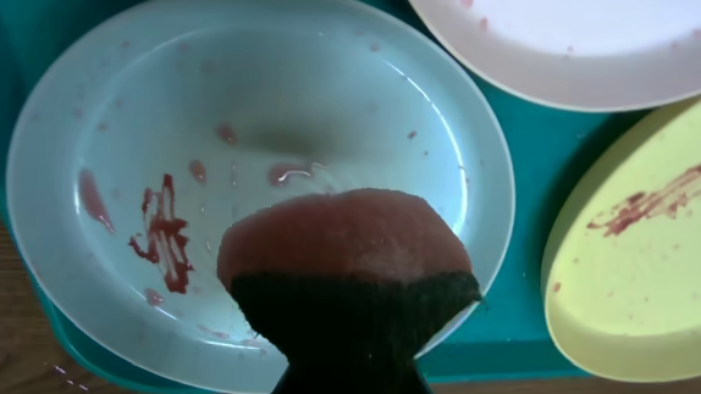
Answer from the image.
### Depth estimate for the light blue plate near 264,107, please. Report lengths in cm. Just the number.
14.3

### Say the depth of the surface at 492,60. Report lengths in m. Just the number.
0.131

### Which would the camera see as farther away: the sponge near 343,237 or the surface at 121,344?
surface at 121,344

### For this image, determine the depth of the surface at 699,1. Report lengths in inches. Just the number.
5.4

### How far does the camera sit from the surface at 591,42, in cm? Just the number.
14.1

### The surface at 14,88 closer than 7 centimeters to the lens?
no

